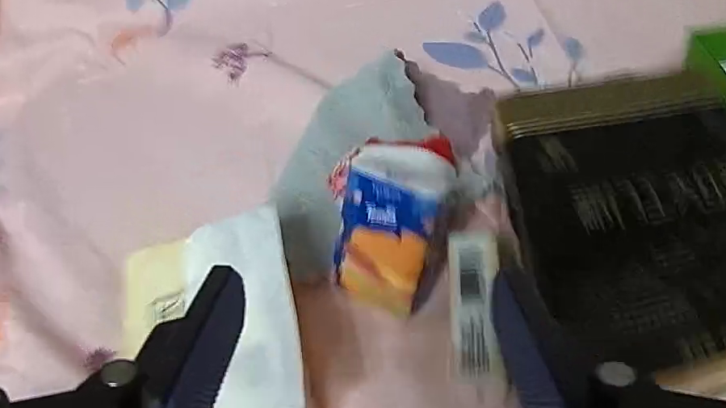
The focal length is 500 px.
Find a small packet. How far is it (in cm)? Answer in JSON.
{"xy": [400, 185], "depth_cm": 23.6}
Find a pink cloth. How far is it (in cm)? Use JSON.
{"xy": [113, 90], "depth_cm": 46.6}
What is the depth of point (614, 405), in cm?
6.5
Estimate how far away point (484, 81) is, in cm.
36.9
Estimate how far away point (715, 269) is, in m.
0.14
